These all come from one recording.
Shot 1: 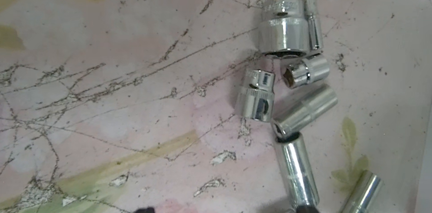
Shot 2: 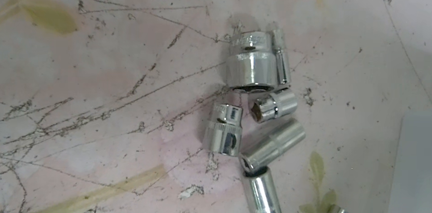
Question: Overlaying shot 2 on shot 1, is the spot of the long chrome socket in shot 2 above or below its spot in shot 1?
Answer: below

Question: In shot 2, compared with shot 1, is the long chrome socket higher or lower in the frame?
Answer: lower

